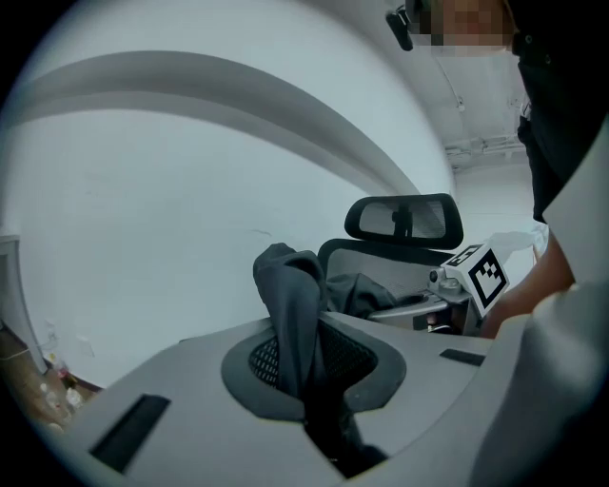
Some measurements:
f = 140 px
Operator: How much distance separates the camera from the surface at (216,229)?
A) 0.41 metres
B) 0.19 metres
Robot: A
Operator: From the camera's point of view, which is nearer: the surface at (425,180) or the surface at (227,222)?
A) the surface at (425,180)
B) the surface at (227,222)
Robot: B
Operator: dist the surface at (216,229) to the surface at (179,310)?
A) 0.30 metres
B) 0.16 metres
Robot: A
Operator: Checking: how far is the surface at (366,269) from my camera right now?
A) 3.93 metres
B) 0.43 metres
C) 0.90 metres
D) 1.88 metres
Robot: B
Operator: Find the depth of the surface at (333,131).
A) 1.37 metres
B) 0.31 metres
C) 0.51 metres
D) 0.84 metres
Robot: C
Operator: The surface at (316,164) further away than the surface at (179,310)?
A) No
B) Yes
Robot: B
